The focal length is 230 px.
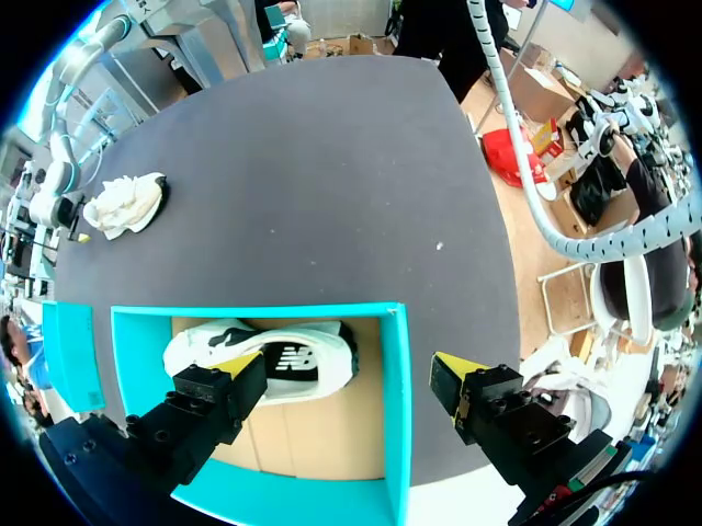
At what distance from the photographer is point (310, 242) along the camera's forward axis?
33.7 cm

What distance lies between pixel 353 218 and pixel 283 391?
0.836 ft

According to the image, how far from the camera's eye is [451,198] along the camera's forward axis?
0.34 meters

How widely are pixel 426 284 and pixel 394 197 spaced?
142 millimetres

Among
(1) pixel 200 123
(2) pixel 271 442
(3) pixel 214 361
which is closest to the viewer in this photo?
(3) pixel 214 361

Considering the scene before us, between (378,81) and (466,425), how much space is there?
0.60m

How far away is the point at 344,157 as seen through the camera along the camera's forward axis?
364mm

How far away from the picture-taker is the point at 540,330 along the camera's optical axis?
1.00 metres

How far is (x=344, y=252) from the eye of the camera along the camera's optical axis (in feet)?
1.09

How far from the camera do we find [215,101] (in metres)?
0.42

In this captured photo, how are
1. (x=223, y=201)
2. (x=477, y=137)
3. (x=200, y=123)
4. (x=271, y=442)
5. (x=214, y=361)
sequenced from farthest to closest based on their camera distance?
(x=477, y=137) → (x=200, y=123) → (x=223, y=201) → (x=271, y=442) → (x=214, y=361)

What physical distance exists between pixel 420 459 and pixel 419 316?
24.9 cm

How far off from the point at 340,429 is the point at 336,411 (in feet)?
0.10

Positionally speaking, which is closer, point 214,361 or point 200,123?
point 214,361

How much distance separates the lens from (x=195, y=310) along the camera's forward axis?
0.18m

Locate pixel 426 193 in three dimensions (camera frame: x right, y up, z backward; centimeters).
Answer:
(12.4, 12.1, -34.8)

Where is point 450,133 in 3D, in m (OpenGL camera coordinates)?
(0.200, 0.268, -0.372)

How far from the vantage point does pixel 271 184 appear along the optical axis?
1.176 ft

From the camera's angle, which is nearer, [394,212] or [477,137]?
[394,212]

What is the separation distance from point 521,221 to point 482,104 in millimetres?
1085

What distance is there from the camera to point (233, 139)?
0.39m

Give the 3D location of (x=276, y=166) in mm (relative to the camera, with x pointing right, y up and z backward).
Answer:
(-127, 180, -365)

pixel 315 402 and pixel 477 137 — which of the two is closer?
pixel 315 402
